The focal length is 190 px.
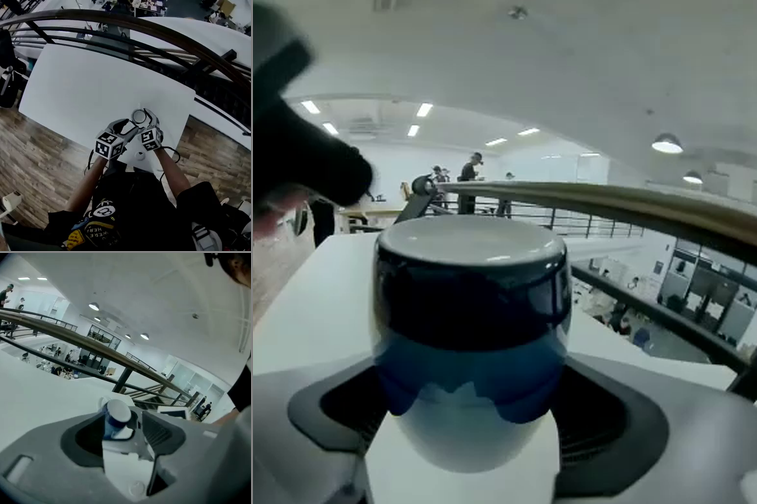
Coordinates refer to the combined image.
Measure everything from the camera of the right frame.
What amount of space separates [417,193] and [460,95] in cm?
176.8

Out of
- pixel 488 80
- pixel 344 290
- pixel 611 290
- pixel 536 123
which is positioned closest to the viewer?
pixel 344 290

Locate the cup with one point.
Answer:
(468, 321)

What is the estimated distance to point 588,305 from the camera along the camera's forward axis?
4667mm

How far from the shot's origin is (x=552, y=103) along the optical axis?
8.970 feet

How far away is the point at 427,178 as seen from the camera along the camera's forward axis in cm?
154.8

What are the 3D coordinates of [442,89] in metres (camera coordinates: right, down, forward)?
(-0.745, -2.160, 2.077)

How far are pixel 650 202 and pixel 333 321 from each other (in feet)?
2.13

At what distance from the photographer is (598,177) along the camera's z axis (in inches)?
190.25

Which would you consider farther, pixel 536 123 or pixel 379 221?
pixel 536 123

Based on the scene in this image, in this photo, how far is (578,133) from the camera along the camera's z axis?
344.2 centimetres

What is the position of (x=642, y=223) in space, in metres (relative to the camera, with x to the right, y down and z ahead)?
(0.299, -0.061, 0.390)

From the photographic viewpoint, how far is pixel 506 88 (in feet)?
7.71

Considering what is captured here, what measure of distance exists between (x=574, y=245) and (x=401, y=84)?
4.23 metres

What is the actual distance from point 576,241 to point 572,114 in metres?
2.63

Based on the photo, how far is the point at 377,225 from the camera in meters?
1.62

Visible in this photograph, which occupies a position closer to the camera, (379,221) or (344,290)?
(344,290)

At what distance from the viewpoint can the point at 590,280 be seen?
53.3 centimetres
